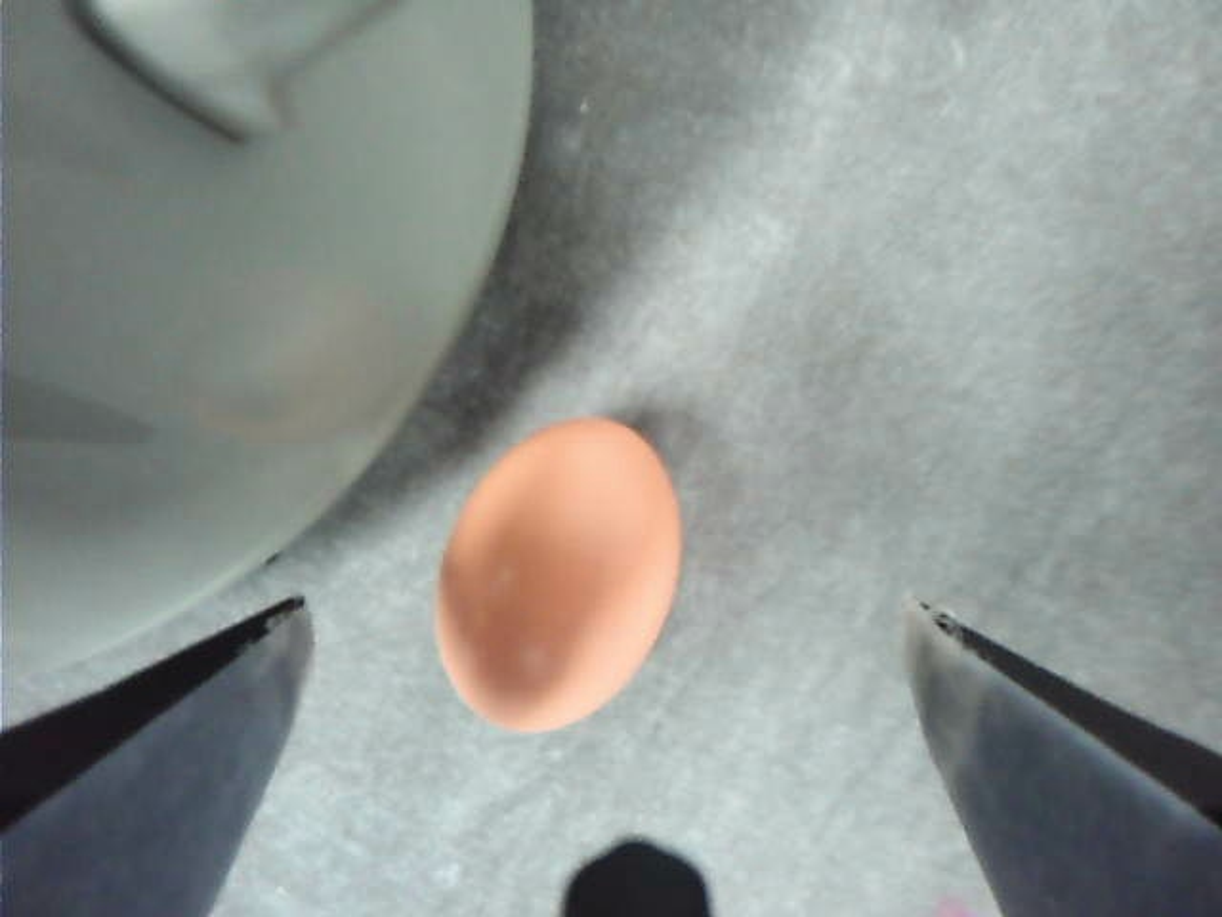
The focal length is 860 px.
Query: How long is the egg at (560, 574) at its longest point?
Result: 5.9 cm
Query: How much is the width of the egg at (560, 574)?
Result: 4.2 cm
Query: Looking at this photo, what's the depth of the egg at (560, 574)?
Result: 14.8 cm
